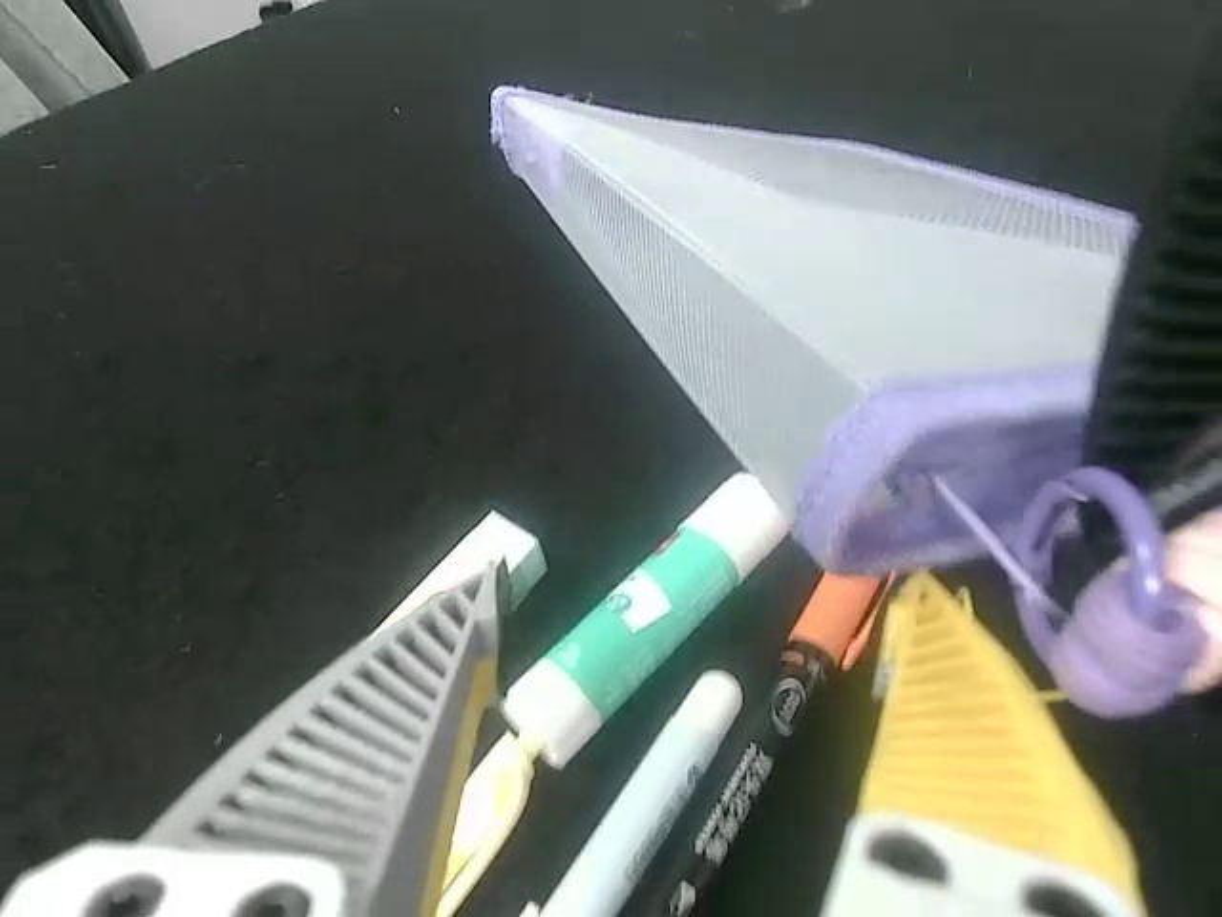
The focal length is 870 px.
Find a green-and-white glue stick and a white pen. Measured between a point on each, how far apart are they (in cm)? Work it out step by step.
Green-and-white glue stick: at (650, 616), depth ≈ 20.2 cm
White pen: at (659, 791), depth ≈ 18.3 cm
Offset across the image ≈ 3.3 cm
Depth offset = 20.2 − 18.3 = 1.9 cm
Distance = √(offset across the image² + depth offset²) = √(3.3² + 1.9²) = 3.8 cm
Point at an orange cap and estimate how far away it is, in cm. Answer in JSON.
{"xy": [831, 616], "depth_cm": 20.3}
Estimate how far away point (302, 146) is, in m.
0.373
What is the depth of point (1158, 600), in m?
0.103
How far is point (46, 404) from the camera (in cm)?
29.1
